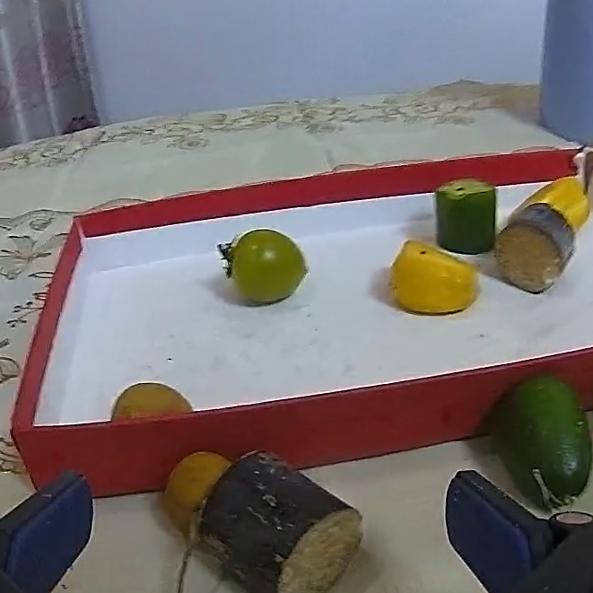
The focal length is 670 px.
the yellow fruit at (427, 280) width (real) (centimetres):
4.0
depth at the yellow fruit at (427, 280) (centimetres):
29.3
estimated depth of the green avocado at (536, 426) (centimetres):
19.8
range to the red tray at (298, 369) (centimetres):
27.4
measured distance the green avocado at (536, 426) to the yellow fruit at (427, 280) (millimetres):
108
